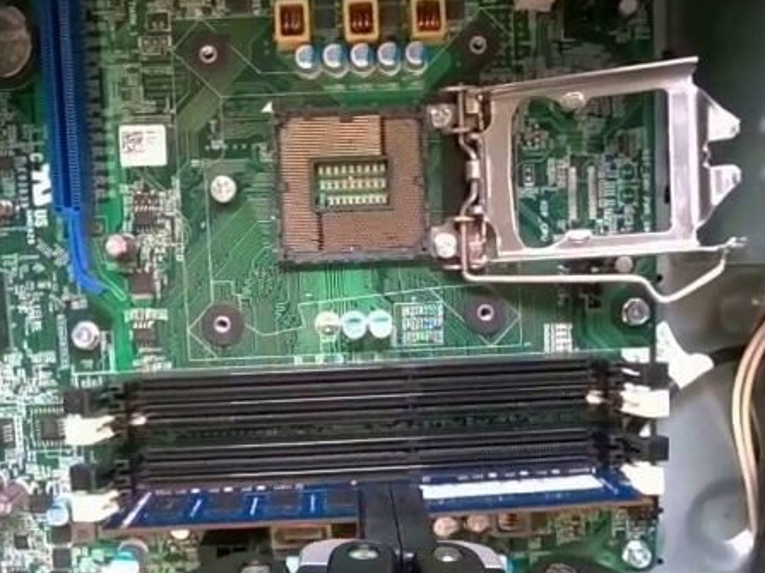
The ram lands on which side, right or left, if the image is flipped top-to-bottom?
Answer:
Left.
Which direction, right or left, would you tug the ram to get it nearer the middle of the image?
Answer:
Right.
